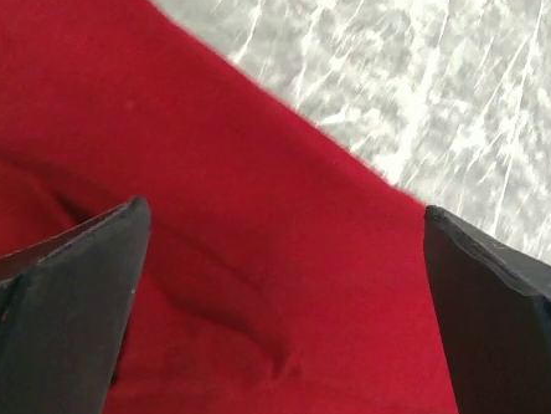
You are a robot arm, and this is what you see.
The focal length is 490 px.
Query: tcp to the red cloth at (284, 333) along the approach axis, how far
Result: About 0.6 centimeters.
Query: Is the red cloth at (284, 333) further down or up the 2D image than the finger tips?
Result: Down.
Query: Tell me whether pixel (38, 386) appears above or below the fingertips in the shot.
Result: Below.
